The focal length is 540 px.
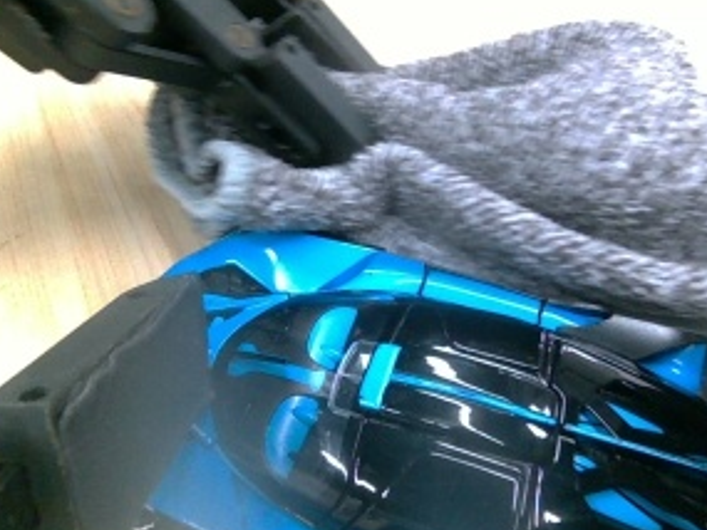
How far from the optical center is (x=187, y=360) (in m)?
0.081

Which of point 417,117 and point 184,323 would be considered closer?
point 184,323

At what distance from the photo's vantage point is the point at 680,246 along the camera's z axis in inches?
3.70

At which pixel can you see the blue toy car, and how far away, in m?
(442, 402), 0.082 m

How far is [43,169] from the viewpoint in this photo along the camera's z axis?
6.72 inches

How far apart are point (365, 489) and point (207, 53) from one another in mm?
83

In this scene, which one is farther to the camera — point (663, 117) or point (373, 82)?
point (373, 82)

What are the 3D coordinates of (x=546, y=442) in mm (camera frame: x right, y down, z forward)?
(29, 27, 78)

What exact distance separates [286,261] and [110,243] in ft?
0.206

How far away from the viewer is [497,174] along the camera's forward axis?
0.373ft

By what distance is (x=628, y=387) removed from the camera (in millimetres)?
88

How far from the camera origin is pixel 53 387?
0.192 feet

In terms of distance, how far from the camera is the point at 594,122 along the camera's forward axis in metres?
0.107

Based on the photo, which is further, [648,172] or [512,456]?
[648,172]

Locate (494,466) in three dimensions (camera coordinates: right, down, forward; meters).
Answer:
(0.021, 0.030, 0.078)

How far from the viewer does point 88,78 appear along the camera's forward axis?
10.1 cm

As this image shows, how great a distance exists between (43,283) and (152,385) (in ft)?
0.302

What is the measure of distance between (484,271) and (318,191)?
0.130 ft
